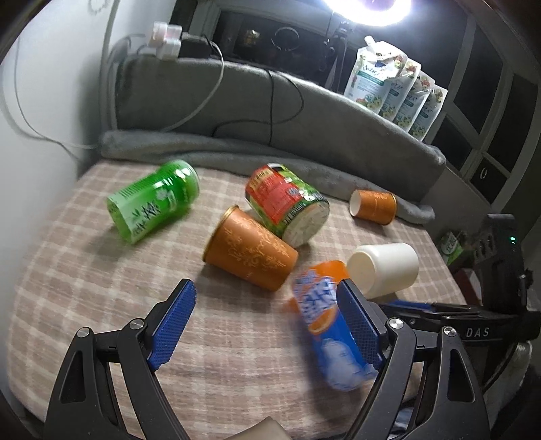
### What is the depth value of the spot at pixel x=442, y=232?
60.9 centimeters

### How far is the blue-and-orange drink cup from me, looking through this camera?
15.9 centimeters

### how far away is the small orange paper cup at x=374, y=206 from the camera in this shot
36.4 centimeters

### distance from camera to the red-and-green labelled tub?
23.8 centimeters

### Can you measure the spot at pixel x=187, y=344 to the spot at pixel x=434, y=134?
173.6 centimeters

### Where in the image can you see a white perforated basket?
white perforated basket not found

